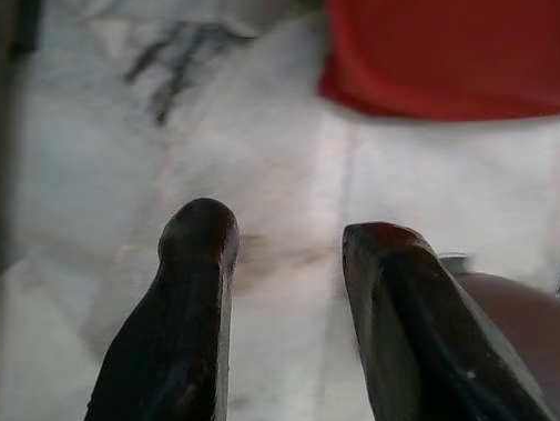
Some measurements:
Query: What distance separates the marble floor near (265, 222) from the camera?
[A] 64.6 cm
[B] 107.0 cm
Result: A
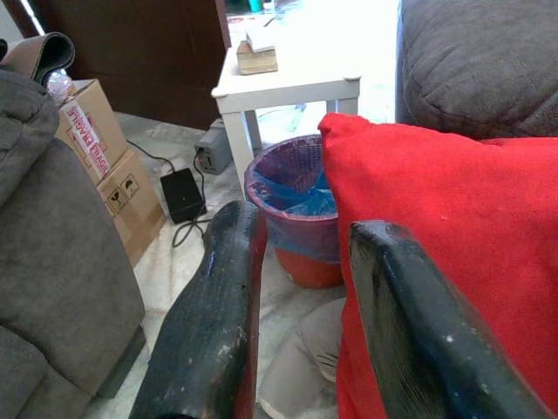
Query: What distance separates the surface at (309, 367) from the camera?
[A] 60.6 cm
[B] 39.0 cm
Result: A
